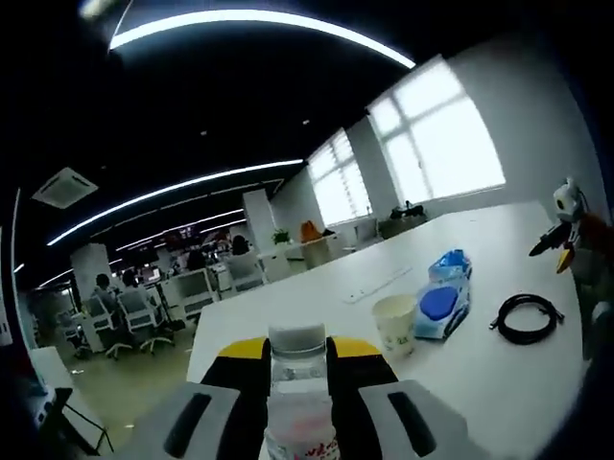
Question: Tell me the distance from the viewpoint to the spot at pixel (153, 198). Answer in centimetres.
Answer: From the viewpoint of this photo, the spot at pixel (153, 198) is 401.7 cm away.

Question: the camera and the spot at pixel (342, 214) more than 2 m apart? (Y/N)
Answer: Y

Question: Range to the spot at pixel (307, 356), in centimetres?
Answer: In camera coordinates, the spot at pixel (307, 356) has a depth of 9.7 cm.

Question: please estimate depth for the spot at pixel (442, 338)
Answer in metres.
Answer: The depth of the spot at pixel (442, 338) is 0.251 m.

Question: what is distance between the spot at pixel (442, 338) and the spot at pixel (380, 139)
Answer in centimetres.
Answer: The spot at pixel (442, 338) and the spot at pixel (380, 139) sit about 346.9 cm from each other.

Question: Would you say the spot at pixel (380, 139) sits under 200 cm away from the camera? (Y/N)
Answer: N

